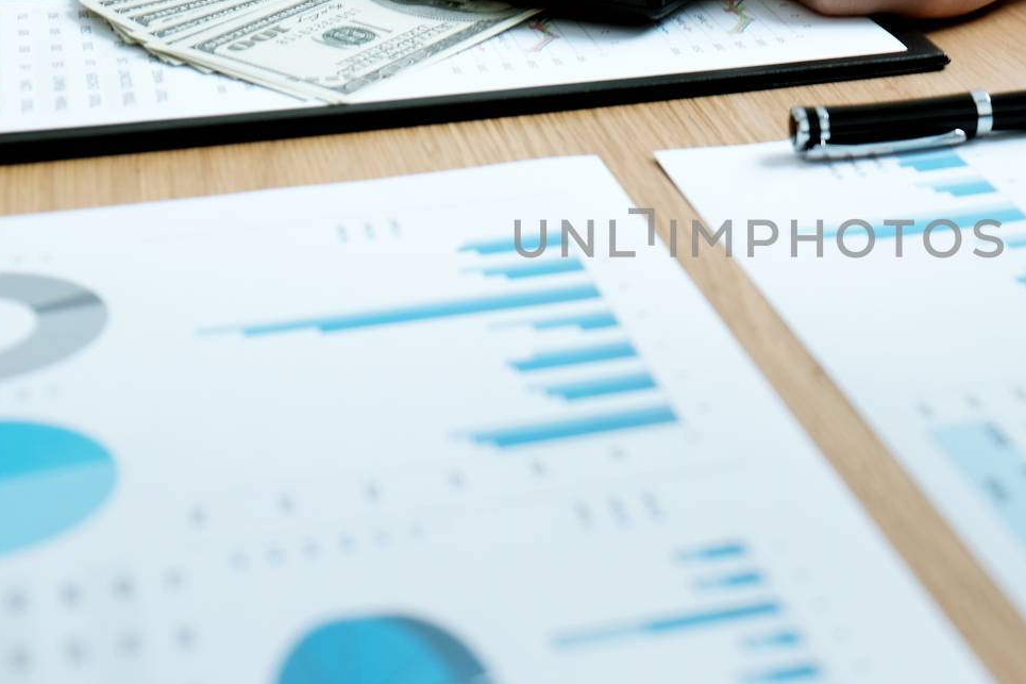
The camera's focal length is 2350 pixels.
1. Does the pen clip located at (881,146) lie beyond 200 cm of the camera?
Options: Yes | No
No
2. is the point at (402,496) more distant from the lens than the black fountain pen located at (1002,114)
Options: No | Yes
No
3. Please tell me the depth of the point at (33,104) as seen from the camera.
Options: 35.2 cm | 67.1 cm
67.1 cm
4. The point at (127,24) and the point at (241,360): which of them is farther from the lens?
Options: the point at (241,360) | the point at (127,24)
the point at (127,24)
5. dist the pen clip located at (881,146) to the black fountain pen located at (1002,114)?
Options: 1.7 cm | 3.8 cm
3.8 cm
